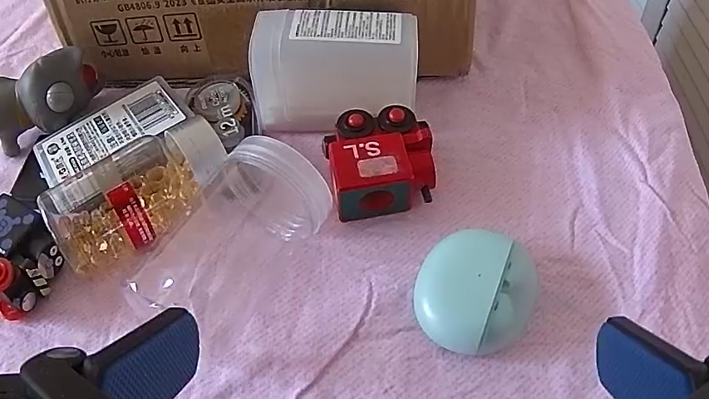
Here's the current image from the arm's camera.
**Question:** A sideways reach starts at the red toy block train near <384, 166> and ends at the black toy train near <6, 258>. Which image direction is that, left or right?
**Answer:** left

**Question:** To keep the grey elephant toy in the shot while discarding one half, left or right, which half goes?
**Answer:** right

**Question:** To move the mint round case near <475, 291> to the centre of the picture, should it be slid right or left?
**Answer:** left

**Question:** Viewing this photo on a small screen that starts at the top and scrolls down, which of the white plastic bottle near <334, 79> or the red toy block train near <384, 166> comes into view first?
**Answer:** the white plastic bottle

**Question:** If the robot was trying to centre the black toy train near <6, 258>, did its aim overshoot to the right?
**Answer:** yes

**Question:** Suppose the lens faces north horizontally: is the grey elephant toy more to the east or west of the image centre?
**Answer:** west

